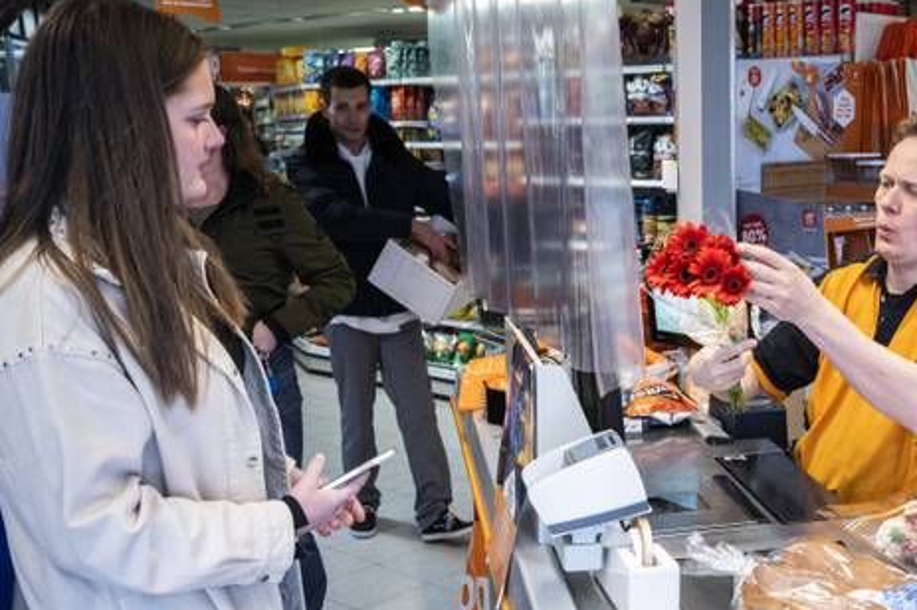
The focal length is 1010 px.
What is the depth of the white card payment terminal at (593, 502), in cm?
143.5
